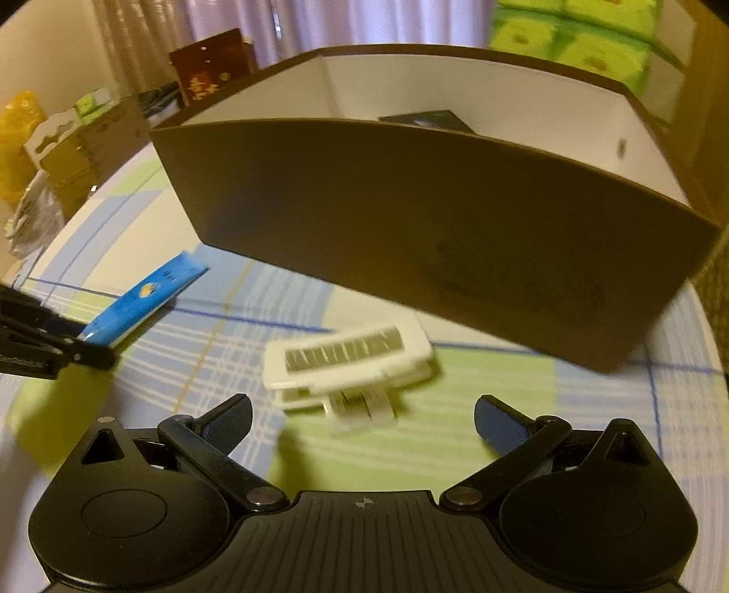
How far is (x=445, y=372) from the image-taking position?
0.610 ft

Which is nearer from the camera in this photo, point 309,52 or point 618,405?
point 618,405

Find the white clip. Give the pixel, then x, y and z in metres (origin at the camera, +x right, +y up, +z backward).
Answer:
(351, 365), at (-0.006, -0.024, -0.166)

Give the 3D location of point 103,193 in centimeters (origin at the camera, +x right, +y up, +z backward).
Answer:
(-43.3, 20.3, -41.7)

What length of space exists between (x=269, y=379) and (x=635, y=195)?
0.598ft

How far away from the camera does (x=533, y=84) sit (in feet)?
0.805

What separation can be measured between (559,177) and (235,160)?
16.9cm

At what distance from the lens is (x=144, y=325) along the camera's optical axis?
0.770 ft

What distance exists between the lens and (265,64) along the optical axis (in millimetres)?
1082

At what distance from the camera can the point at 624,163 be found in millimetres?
204

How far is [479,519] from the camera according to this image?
51mm

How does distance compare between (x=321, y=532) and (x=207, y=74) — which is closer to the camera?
(x=321, y=532)

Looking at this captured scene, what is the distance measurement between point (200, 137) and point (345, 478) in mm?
212

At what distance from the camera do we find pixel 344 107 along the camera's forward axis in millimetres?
369

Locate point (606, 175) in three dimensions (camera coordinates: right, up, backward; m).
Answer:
(0.085, 0.049, -0.090)

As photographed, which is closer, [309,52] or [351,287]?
[351,287]

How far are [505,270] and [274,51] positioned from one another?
142.8 cm

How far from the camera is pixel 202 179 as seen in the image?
204 millimetres
